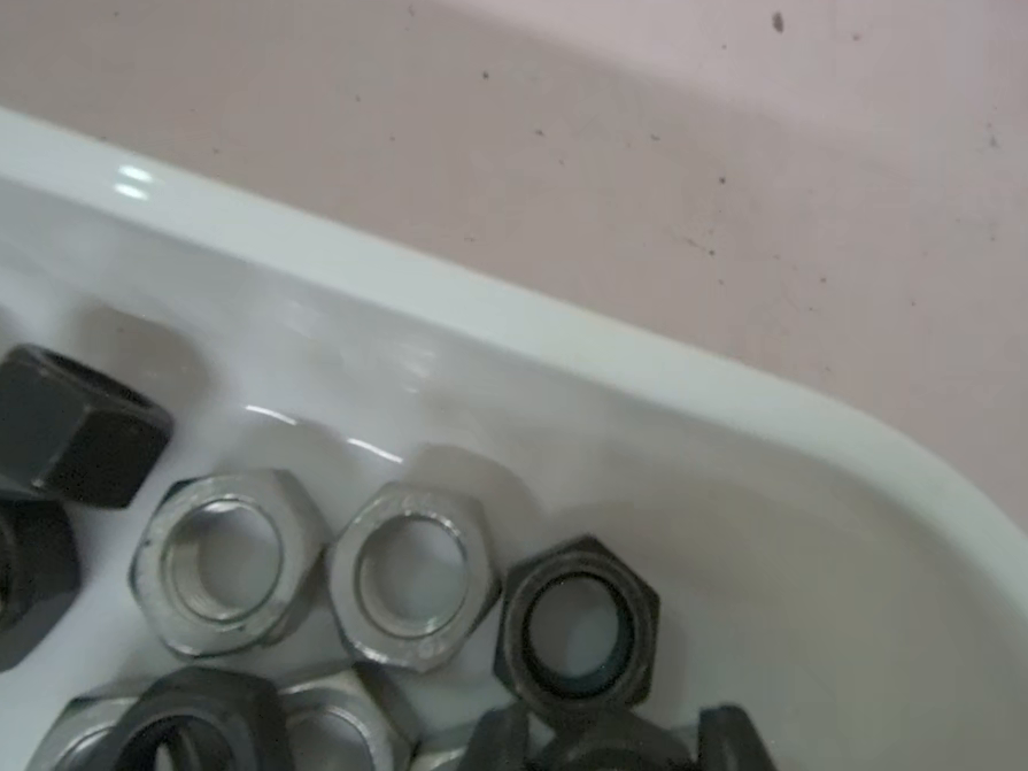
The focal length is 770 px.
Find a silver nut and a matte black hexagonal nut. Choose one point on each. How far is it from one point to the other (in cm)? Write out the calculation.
Silver nut: at (206, 624), depth ~ 11.5 cm
Matte black hexagonal nut: at (558, 695), depth ~ 11.3 cm
Difference in the image plane ~ 5.3 cm
Depth difference = 11.5 - 11.3 = 0.2 cm
Total distance = sqrt(difference in the image plane**2 + depth difference**2) = sqrt(5.3**2 + 0.2**2) = 5.3 cm
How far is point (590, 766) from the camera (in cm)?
8.9
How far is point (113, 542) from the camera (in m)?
0.121
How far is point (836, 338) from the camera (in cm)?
14.3
